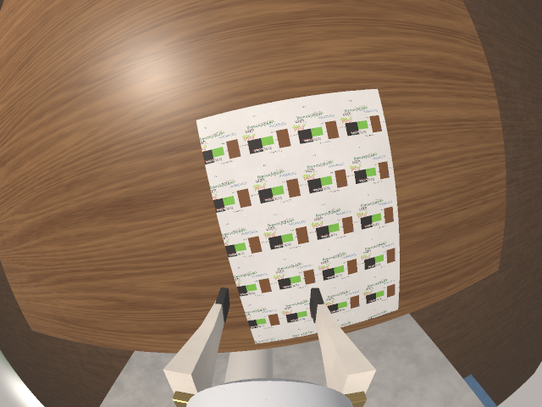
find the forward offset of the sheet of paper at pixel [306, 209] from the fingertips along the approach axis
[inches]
3.7 inches
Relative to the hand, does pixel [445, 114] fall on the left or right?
Right
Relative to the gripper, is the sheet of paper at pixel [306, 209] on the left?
Nope
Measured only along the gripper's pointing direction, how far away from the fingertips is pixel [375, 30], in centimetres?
10.0 centimetres
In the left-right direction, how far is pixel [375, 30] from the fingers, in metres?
Right by 0.132 metres
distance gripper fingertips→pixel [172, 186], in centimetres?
16.3 centimetres
